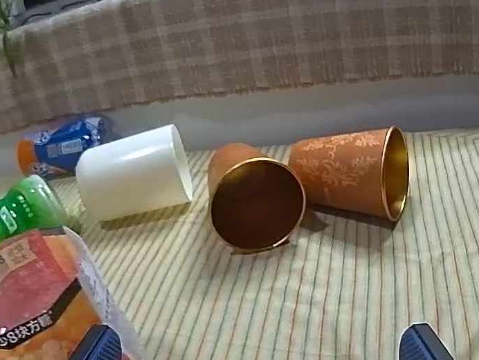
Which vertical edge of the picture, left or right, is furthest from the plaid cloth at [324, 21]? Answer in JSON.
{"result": "left"}
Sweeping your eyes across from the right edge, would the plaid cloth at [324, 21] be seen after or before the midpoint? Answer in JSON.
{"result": "before"}
